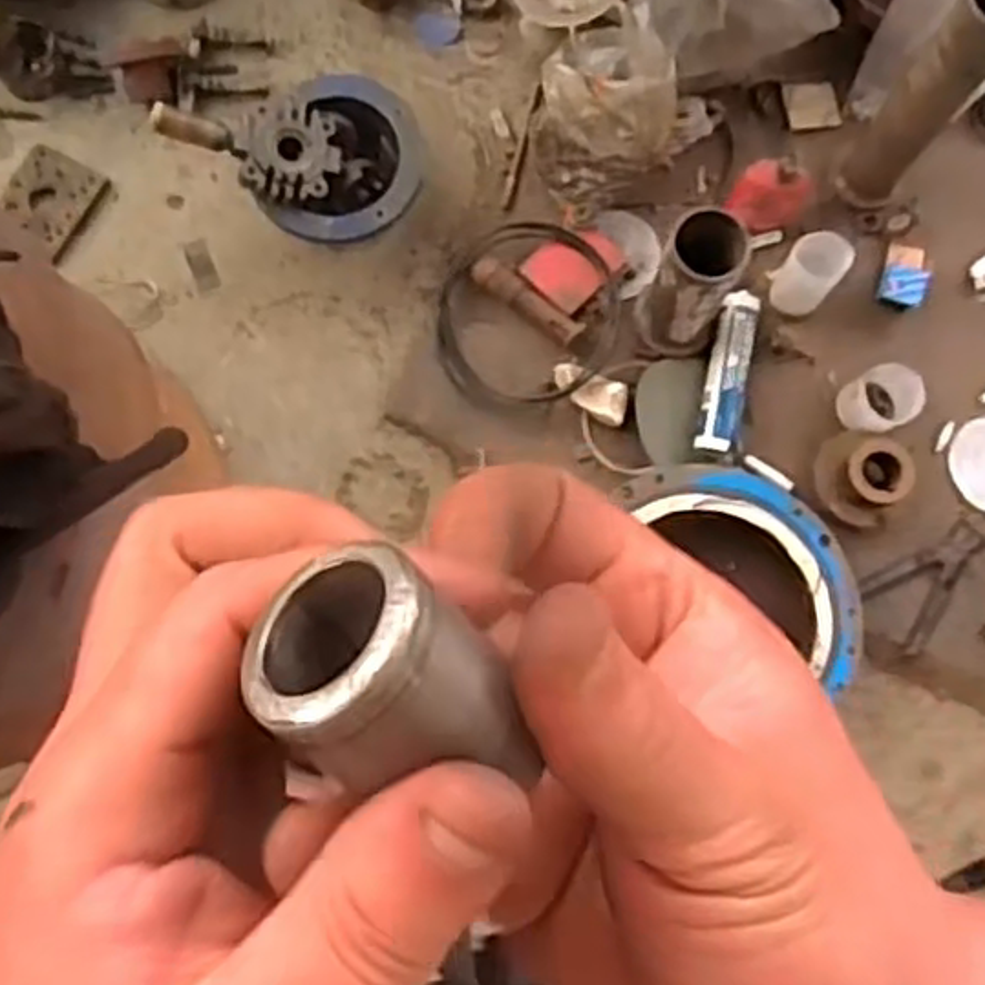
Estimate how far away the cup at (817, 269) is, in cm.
147.2
